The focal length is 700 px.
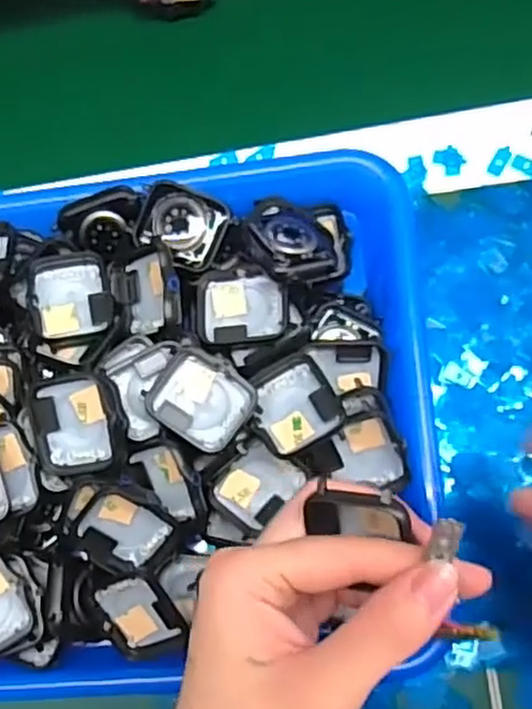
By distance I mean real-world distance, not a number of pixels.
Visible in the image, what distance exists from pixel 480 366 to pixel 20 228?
0.240m

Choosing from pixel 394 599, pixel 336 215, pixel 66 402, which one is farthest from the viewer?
pixel 336 215

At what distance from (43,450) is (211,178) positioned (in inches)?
6.30

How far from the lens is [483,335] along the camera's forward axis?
0.373 meters

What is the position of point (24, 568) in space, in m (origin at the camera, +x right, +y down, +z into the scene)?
(-0.109, 0.097, 0.293)

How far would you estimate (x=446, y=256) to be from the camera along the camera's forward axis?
0.380m

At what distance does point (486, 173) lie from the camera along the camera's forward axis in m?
0.394

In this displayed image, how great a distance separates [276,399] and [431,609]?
13.4 cm

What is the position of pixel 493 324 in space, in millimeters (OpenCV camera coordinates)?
(110, -10, 374)

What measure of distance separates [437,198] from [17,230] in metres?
0.214

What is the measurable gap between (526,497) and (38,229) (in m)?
0.258

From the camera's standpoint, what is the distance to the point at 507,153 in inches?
15.62

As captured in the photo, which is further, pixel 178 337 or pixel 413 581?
pixel 178 337

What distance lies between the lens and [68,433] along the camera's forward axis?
0.305m

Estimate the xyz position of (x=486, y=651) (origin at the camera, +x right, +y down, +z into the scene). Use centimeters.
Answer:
(10.4, 14.3, 33.2)

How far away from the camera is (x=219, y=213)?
1.148 feet

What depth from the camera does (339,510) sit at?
0.853ft

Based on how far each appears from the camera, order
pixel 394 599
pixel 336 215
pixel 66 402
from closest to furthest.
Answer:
pixel 394 599, pixel 66 402, pixel 336 215

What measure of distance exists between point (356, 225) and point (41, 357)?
171mm

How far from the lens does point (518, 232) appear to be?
385 mm

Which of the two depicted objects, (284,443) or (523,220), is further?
(523,220)

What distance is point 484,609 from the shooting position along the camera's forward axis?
1.113ft

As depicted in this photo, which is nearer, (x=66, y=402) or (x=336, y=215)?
(x=66, y=402)
